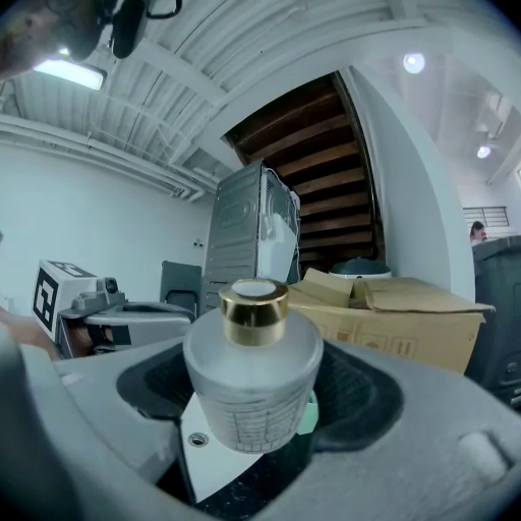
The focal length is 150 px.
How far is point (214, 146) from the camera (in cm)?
151.7
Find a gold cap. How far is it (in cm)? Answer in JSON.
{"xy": [253, 304], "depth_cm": 6.2}
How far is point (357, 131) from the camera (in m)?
1.022
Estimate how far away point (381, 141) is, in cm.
85.5
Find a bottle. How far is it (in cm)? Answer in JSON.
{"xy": [251, 353], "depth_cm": 6.2}
